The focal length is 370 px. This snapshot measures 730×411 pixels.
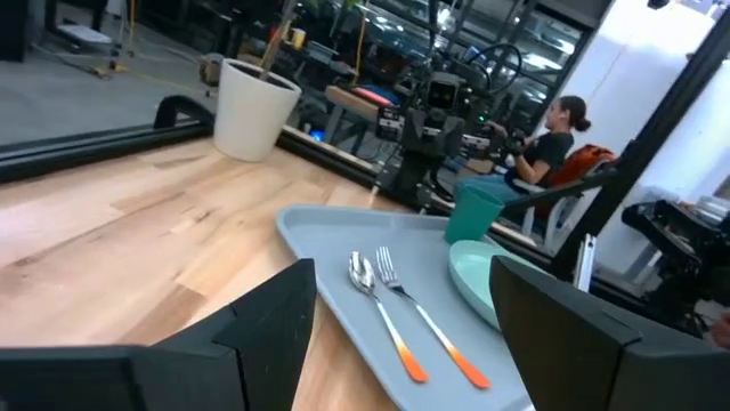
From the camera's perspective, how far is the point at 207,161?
1.891 ft

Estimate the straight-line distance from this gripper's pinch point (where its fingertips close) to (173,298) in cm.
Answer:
27.4

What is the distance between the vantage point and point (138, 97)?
135.09 inches

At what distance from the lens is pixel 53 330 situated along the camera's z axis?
0.246 metres

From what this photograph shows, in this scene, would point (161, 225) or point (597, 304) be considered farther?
point (161, 225)

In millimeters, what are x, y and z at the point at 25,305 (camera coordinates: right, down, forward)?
(-238, 67, 254)

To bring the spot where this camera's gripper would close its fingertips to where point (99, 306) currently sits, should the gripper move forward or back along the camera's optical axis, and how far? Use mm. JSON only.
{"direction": "forward", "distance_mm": 167}

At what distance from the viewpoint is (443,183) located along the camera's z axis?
0.790 m

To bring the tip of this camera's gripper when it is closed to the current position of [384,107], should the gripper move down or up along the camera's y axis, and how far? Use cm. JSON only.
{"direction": "up", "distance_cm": 18.9}

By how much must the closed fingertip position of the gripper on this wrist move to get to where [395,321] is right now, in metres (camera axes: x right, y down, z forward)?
(0.019, 0.104, 0.297)

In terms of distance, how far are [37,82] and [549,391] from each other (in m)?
3.892

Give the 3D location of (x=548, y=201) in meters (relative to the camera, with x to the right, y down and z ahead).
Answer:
(0.361, -0.016, 0.740)

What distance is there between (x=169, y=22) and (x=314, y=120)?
3662mm

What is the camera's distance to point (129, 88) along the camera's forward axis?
139.44 inches

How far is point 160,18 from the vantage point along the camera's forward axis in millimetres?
5205

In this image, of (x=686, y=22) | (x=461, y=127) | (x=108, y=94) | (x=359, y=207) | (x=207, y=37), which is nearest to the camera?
(x=461, y=127)

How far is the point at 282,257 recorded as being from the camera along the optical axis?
1.420ft

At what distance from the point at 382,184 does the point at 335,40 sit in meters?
3.862

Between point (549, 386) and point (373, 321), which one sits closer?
point (549, 386)

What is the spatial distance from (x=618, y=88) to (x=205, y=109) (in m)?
4.919

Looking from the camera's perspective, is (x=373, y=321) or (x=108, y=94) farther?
(x=108, y=94)

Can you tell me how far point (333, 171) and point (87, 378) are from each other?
755mm

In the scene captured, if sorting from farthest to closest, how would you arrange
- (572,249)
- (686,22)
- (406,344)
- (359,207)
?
(686,22), (572,249), (359,207), (406,344)

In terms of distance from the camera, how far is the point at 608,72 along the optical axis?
421.3 centimetres

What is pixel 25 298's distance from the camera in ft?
0.848

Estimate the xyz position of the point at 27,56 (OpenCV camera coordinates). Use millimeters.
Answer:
(-2971, -1335, 3195)

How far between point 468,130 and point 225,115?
0.398 m
